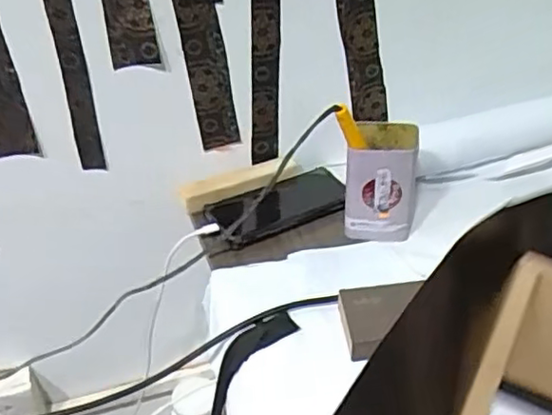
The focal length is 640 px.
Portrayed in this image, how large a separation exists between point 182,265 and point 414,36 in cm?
43.5

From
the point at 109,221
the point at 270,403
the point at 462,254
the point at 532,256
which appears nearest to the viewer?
the point at 462,254

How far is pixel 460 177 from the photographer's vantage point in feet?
2.601

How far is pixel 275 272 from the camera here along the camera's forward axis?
67.5 centimetres

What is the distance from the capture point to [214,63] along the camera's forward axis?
70.9cm

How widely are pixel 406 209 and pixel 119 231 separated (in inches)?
13.47

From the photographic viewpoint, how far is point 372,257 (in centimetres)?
69.0

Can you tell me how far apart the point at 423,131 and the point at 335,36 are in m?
0.157

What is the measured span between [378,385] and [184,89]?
0.494 meters

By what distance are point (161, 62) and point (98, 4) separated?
0.269 feet

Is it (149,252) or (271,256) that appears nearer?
(271,256)

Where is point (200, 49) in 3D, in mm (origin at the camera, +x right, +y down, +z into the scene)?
(-81, -170, 704)

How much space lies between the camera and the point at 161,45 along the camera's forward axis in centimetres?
68.0

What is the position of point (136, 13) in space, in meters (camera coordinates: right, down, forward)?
(-0.139, -0.192, 0.652)

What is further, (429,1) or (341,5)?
(429,1)

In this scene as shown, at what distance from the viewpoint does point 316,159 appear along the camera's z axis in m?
0.810

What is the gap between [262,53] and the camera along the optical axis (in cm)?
72.2

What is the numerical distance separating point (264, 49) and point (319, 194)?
0.578 feet

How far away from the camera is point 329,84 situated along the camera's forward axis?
29.12 inches

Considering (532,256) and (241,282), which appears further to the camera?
(241,282)

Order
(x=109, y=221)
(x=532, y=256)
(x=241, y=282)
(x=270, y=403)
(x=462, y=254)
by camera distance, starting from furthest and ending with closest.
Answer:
(x=109, y=221)
(x=241, y=282)
(x=270, y=403)
(x=532, y=256)
(x=462, y=254)

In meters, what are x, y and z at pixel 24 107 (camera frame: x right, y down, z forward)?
(-0.265, -0.105, 0.685)

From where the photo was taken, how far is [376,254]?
2.262ft
